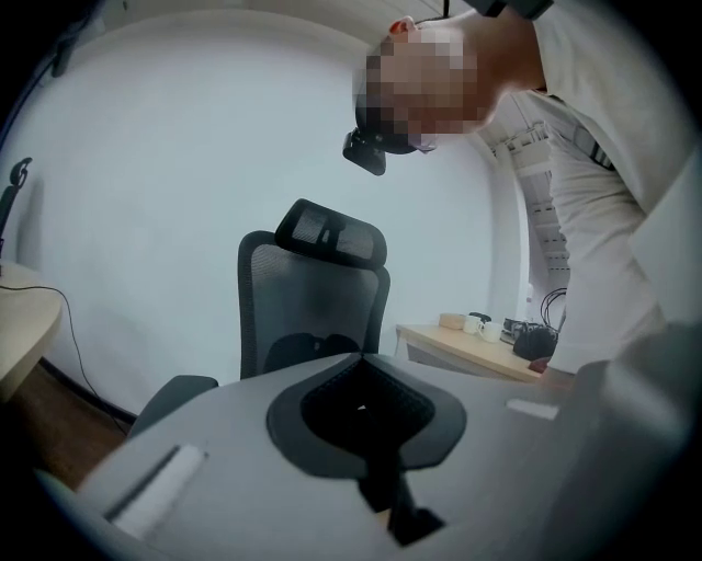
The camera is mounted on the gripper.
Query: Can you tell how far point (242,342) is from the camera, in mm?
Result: About 372 mm.
